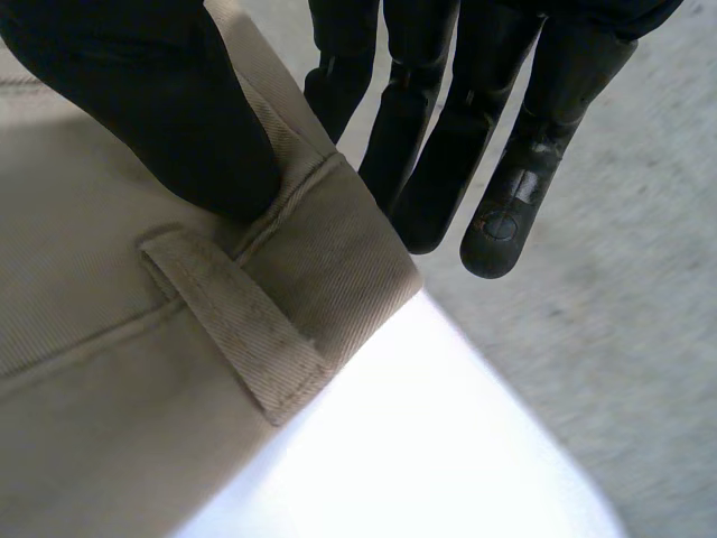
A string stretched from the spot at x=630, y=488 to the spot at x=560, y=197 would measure 0.365 m.
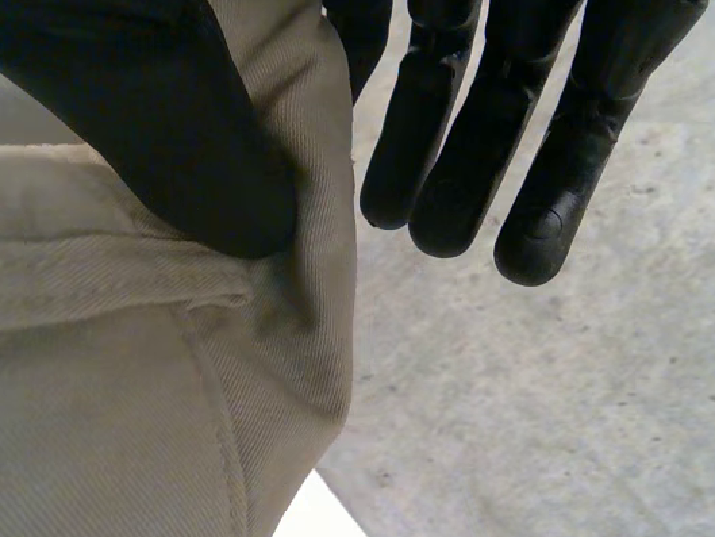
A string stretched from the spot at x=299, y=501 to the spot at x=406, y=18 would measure 0.680 m.
